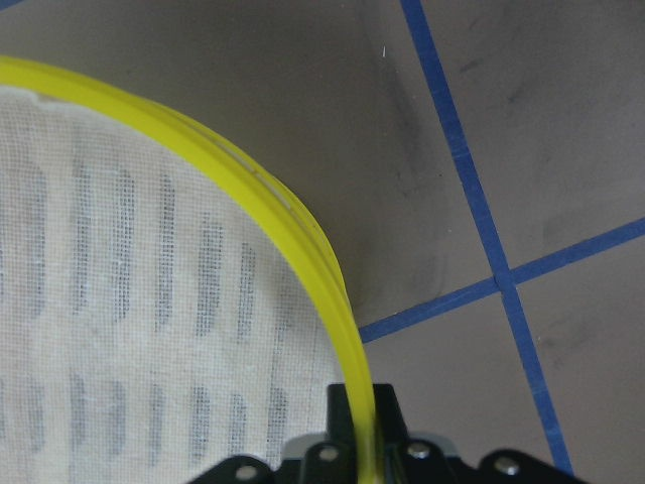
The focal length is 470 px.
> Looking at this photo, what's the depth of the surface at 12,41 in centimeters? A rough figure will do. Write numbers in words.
twenty-four centimetres
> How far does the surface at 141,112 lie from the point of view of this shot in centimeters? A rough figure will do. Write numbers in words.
eleven centimetres
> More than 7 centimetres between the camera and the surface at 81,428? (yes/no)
yes
